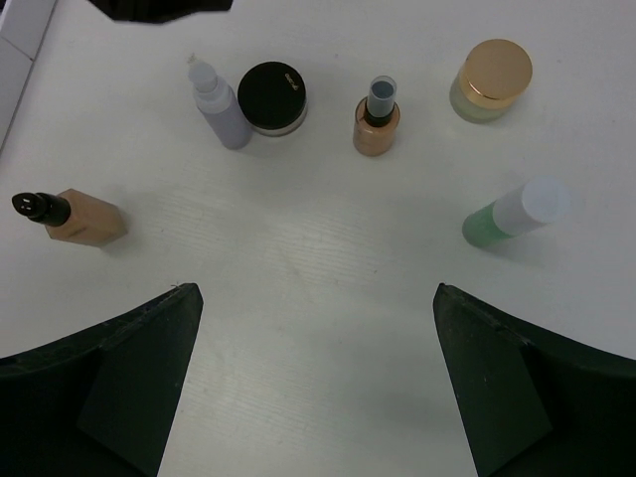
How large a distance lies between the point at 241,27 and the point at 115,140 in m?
0.167

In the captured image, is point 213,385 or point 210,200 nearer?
point 213,385

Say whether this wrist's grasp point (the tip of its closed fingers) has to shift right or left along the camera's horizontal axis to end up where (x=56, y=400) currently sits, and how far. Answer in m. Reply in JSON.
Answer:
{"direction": "left", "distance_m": 0.046}

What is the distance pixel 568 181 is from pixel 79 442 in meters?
0.400

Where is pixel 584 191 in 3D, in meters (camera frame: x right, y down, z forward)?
(0.243, -0.041, 0.349)

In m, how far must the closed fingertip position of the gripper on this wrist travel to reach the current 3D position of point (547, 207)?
0.169

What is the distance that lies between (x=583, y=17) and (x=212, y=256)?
0.419 m

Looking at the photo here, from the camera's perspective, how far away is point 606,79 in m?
0.361

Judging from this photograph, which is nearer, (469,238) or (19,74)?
(469,238)

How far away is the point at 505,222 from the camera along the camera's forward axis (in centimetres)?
26.5

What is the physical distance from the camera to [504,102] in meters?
0.324

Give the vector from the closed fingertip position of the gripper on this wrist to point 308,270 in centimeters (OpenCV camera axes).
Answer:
(-0.5, 0.9, 20.3)

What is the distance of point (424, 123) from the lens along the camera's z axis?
0.365 meters

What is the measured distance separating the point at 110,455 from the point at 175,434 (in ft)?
0.957

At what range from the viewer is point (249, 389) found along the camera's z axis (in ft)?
1.118

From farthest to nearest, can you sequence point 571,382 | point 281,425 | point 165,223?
point 165,223 → point 281,425 → point 571,382

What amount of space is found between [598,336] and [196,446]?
0.360 metres

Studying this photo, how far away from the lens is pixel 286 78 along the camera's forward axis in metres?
0.348

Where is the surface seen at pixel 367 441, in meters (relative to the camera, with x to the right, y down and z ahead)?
(0.045, 0.174, 0.330)

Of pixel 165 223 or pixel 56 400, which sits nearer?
pixel 56 400

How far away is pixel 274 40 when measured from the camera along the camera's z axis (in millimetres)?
384

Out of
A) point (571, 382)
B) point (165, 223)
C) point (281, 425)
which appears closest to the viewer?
point (571, 382)

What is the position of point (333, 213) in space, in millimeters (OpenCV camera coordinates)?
(17, -22, 358)

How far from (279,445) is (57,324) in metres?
0.231

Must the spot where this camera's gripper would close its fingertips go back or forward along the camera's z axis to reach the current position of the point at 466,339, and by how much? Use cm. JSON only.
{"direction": "back", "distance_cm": 3.5}

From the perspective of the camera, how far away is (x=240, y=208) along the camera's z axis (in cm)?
36.3

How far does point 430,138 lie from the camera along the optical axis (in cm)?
36.2
